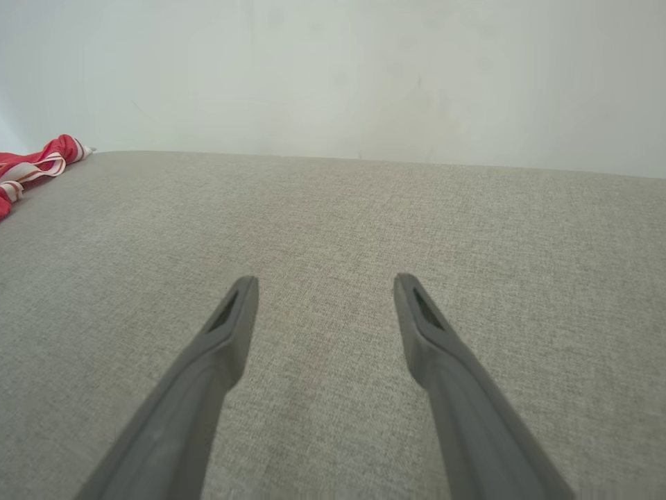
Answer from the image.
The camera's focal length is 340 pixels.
- farther item, the spot at pixel <84, 453> vs the spot at pixel <208, 364>: The spot at pixel <84, 453>.
- the spot at pixel <463, 151> or the spot at pixel <593, 308> in front: The spot at pixel <593, 308>.
- less depth (the spot at pixel <585, 167> vs the spot at pixel <567, 187>): The spot at pixel <567, 187>.
- the spot at pixel <412, 339> distance from viewpoint: 0.087 metres.
- the spot at pixel <463, 151>–the spot at pixel <412, 339> distance: 0.424 metres.
